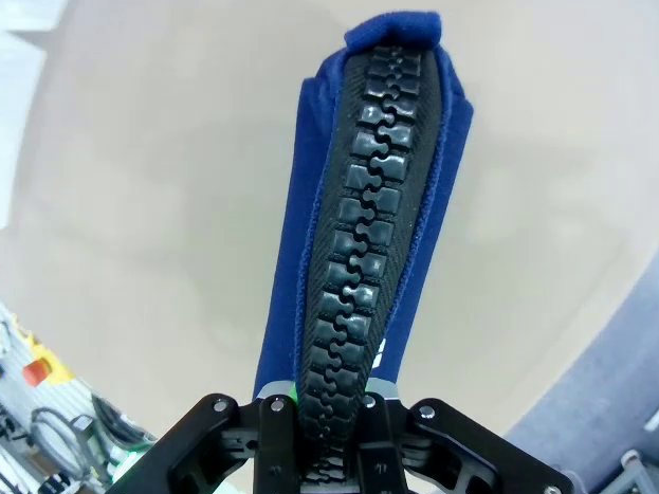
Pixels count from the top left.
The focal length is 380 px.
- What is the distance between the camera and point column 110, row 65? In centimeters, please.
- 24.0 cm
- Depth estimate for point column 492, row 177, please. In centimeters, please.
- 21.8 cm
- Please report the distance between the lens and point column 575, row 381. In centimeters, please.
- 116.1 cm
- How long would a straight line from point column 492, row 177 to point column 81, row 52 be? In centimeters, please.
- 32.5 cm
